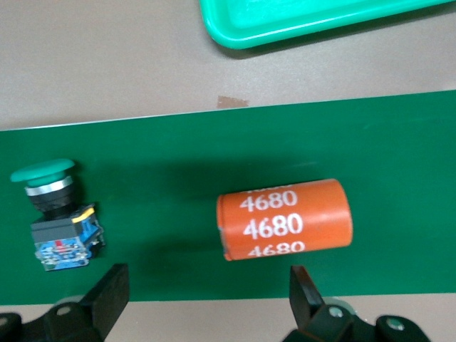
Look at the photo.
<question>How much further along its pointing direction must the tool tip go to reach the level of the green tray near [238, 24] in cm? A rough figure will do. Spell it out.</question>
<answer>ten centimetres</answer>
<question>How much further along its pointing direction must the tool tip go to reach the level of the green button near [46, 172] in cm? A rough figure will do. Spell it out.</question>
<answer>three centimetres</answer>
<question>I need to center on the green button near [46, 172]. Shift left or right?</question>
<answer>left</answer>
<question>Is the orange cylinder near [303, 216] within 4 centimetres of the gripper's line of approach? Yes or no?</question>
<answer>no</answer>
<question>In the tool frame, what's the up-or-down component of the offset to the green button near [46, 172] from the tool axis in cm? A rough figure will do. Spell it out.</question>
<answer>up by six centimetres</answer>
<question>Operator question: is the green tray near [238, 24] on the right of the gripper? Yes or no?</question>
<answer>yes</answer>
